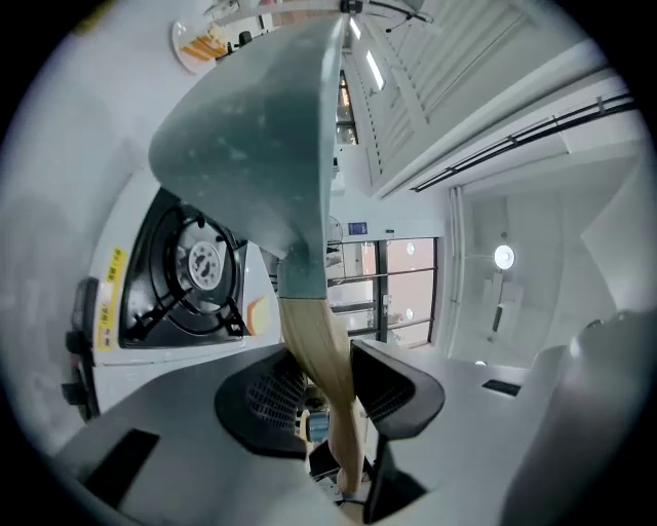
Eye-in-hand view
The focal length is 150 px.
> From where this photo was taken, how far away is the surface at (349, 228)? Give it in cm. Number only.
357.0
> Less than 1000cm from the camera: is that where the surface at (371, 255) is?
Yep.
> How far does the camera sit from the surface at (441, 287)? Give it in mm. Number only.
4030
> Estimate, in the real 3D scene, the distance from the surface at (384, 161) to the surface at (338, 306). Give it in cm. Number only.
380.9
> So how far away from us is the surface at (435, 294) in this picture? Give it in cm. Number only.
430.9
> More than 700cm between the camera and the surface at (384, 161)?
Nope.
